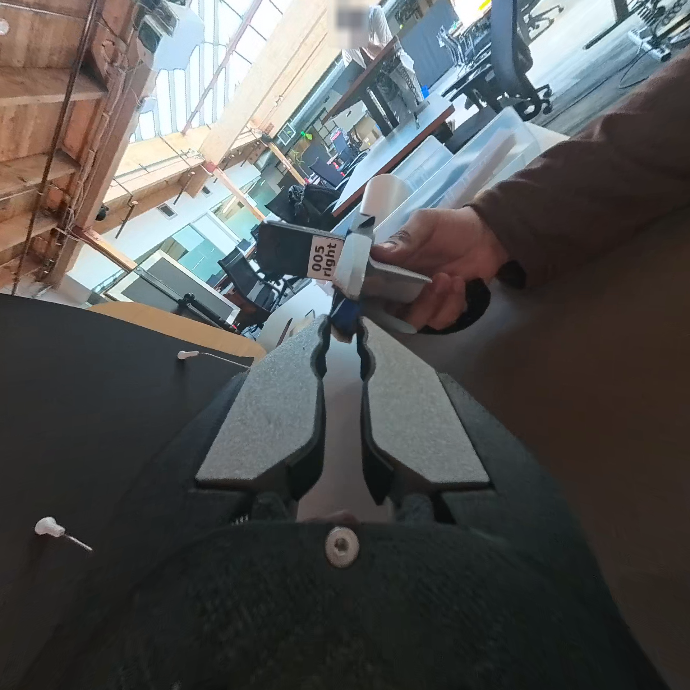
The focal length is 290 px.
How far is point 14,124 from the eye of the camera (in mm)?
3233

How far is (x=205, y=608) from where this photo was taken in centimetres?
4.3

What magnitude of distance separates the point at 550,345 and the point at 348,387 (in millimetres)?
212

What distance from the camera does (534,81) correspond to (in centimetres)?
301.5

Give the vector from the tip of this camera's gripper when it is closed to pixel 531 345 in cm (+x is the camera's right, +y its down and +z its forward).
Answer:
(14.3, 1.5, 6.9)

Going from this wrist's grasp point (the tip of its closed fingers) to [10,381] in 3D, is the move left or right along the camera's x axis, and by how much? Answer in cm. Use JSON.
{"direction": "left", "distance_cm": 31.9}

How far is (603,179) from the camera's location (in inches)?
8.05

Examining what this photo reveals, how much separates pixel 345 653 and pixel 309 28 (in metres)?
7.358

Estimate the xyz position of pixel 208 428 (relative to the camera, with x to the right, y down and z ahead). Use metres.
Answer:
(-0.036, 0.022, 0.076)

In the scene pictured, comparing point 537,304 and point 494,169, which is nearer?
point 537,304

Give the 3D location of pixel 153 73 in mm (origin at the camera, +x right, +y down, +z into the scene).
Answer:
(-2248, -3188, 3395)

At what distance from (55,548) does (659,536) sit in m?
0.352

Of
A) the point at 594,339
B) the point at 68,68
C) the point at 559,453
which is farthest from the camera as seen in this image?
the point at 68,68

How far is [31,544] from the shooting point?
0.661ft

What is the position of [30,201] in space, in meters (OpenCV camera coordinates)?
(-4.712, -2.153, 4.331)

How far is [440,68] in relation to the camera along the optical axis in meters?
4.985

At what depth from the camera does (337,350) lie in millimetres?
439

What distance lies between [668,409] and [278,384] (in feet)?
0.635

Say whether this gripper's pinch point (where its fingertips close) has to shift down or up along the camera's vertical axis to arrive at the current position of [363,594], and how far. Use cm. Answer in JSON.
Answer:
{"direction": "down", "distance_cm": 5.3}

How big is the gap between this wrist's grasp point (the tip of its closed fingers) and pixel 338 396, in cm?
22.1

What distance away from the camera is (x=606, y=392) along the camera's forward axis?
0.169 m

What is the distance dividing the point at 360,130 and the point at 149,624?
6085 mm

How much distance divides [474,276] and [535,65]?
4886 millimetres

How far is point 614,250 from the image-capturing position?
0.742 ft

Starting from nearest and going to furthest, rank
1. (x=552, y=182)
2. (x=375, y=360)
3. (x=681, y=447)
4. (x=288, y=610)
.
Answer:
(x=288, y=610) < (x=375, y=360) < (x=681, y=447) < (x=552, y=182)

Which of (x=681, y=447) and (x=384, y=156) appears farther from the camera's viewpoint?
(x=384, y=156)

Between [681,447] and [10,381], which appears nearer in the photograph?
[681,447]
